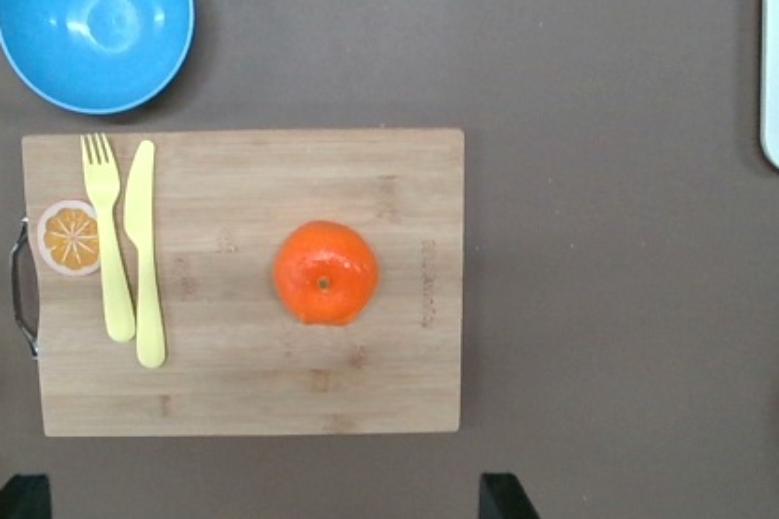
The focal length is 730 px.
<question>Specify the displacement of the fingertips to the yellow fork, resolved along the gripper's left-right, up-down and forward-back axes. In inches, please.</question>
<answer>left: 5.7, up: 0.5 and forward: 14.8</answer>
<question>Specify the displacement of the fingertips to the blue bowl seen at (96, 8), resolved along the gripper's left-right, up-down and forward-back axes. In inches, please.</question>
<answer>left: 5.8, up: 7.1 and forward: 14.7</answer>
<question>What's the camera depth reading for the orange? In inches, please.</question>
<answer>19.4</answer>
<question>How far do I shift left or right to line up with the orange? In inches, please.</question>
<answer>right: 0.7</answer>
